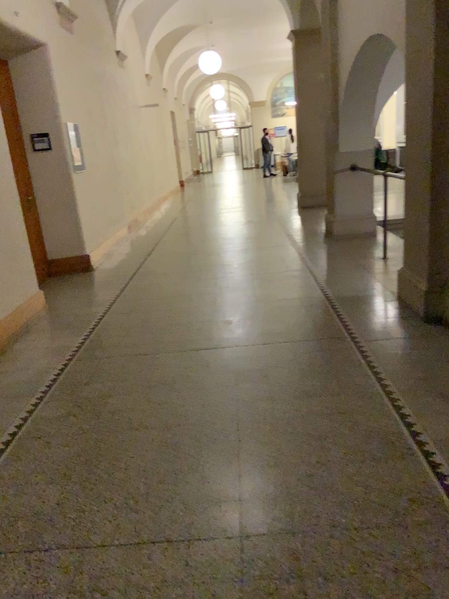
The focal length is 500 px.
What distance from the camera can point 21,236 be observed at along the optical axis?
4.43 meters

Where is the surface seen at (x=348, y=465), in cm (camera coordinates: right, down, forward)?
(55, 76, 219)

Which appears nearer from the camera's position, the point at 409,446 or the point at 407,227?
the point at 409,446

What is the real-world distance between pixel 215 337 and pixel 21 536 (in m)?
2.08

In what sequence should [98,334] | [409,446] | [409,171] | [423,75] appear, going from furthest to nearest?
[98,334] > [409,171] > [423,75] > [409,446]

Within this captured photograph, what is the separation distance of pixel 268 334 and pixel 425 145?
5.81 feet

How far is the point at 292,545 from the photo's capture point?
5.87ft

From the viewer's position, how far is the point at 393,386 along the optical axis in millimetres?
2812

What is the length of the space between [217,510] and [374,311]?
96.3 inches

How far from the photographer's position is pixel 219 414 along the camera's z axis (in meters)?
2.71

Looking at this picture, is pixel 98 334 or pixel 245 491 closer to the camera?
pixel 245 491

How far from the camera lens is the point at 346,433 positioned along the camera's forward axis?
2.43 meters

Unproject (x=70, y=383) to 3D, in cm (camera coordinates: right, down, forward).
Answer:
(-101, 60, 326)

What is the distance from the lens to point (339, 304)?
13.8ft

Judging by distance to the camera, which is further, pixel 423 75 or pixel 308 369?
pixel 423 75

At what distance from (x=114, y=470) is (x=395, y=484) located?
1251mm

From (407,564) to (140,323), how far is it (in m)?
2.98

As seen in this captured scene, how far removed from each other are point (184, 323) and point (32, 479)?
2021mm

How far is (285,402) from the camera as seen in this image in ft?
9.06

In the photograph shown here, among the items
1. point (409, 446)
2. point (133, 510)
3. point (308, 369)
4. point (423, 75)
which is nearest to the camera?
point (133, 510)

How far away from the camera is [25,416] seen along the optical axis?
288 centimetres

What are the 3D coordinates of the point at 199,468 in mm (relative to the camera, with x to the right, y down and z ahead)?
(-113, 803, 2273)

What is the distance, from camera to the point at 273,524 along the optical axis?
6.24ft
